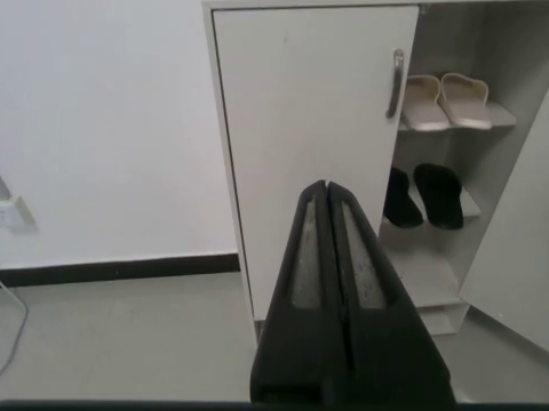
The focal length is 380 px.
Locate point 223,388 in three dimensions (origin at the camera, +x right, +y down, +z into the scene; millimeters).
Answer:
(-109, 395, 807)

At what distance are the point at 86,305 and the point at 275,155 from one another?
0.743 meters

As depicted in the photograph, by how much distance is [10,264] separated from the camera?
98.3 centimetres

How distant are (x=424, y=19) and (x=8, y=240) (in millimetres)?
1042

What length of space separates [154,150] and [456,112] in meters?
0.587

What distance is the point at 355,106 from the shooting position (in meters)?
0.482

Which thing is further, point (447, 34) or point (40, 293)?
point (40, 293)

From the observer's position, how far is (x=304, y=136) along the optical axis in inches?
19.87

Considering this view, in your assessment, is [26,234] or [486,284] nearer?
[486,284]

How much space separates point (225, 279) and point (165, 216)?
0.243m

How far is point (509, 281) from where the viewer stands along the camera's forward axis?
679 mm

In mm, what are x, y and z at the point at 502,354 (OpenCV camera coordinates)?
(526, 345, 829)

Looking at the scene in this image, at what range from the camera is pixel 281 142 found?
507 mm

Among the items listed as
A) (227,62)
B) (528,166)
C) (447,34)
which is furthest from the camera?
(447,34)

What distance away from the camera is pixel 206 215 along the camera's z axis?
92.1 centimetres

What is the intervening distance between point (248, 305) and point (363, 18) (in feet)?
1.722

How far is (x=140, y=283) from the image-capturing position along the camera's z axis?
1026 millimetres

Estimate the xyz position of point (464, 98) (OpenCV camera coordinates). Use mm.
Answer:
(317, -178, 611)

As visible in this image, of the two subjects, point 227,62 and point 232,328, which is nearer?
point 227,62

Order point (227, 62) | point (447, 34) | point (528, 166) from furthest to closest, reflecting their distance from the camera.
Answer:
point (447, 34), point (528, 166), point (227, 62)

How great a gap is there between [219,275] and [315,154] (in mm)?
610

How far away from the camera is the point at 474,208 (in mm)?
720

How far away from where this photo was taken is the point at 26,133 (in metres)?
0.776
